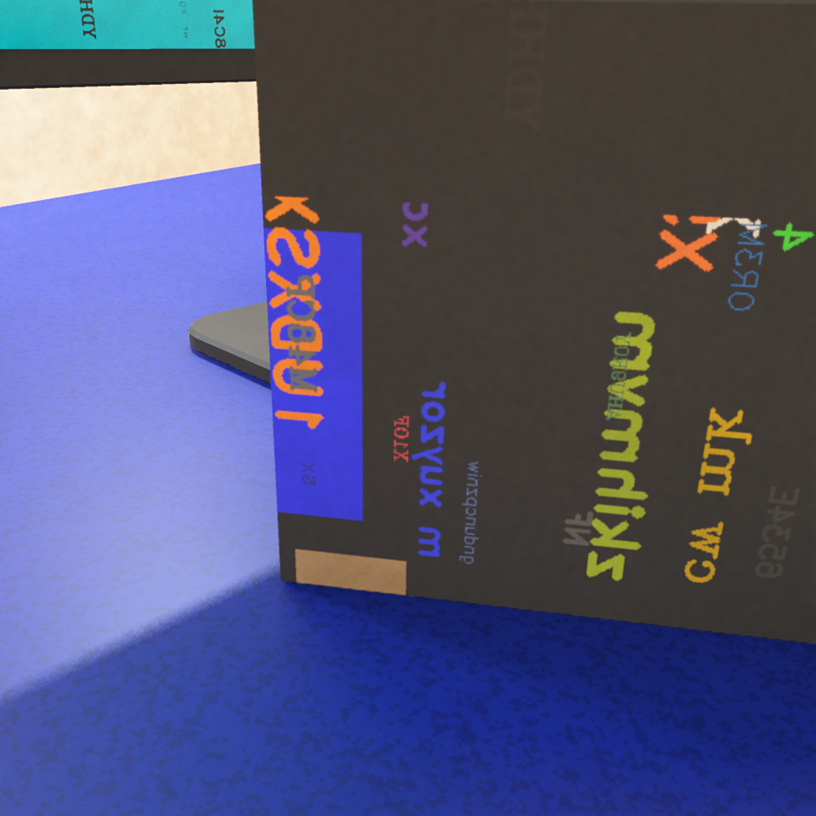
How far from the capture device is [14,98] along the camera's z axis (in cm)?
271.3

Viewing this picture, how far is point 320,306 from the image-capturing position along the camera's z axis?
22.3cm

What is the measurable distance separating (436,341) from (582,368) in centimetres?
3.6

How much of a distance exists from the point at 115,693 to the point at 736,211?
7.20 inches

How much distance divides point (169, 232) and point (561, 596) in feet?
1.77

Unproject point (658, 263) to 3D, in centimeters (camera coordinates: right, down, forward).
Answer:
(5.8, -3.3, 20.4)

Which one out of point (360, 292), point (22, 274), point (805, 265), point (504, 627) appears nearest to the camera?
point (805, 265)

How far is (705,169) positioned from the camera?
194 millimetres

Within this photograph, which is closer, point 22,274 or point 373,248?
point 373,248

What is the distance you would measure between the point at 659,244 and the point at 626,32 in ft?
0.15

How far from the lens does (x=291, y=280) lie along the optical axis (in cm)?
22.2

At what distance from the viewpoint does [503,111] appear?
197 mm

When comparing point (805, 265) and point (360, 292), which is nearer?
point (805, 265)

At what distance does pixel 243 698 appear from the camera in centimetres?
21.3

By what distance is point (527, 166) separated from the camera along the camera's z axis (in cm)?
20.1

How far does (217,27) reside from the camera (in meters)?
0.33

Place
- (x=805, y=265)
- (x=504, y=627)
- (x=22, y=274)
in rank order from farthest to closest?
(x=22, y=274) > (x=504, y=627) > (x=805, y=265)

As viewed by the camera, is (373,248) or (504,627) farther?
(504,627)

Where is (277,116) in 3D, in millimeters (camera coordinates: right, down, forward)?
(-30, -68, 207)

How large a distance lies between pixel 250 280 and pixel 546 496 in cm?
37.6

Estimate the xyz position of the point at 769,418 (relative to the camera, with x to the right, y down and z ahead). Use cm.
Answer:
(8.7, 0.2, 21.3)

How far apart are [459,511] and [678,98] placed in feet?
0.38

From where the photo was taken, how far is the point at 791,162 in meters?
0.19
